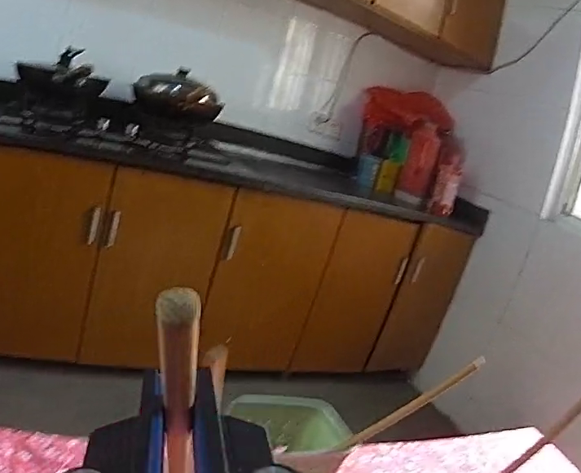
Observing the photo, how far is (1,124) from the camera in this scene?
1.208 meters

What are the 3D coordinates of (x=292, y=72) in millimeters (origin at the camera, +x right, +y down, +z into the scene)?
(27, -704, 2101)

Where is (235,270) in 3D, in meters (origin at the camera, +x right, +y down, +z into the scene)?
(-0.181, 0.110, 1.634)

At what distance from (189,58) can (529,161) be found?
146.8 centimetres

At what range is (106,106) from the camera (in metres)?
1.637

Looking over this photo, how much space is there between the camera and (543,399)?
172.0 cm

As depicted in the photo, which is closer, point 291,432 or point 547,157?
point 291,432

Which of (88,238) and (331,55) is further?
(331,55)

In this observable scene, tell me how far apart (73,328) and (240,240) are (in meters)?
0.602

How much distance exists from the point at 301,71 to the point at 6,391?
1.717 m

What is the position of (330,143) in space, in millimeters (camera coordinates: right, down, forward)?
(193, -429, 2301)

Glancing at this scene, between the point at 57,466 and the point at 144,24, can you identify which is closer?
the point at 57,466

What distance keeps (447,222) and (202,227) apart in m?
1.046

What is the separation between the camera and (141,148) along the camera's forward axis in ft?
4.695

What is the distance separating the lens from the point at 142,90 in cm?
154.9

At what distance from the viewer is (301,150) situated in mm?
2222

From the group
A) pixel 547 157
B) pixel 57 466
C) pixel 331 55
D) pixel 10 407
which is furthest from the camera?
pixel 331 55

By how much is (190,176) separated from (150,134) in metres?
0.250

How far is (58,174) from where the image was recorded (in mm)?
1261

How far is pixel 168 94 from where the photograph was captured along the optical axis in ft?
5.037

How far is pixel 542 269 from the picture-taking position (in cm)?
185.1

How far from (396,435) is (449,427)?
0.363m

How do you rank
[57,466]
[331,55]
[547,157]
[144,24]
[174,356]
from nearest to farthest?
[174,356]
[57,466]
[144,24]
[547,157]
[331,55]
